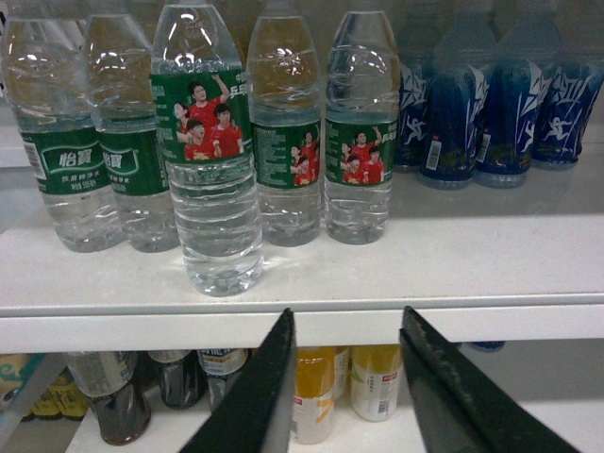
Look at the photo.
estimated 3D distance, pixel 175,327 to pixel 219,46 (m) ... 0.20
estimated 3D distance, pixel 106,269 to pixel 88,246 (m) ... 0.04
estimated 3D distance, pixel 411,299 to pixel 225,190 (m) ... 0.16
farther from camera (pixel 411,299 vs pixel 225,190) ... pixel 411,299
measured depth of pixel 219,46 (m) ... 0.22
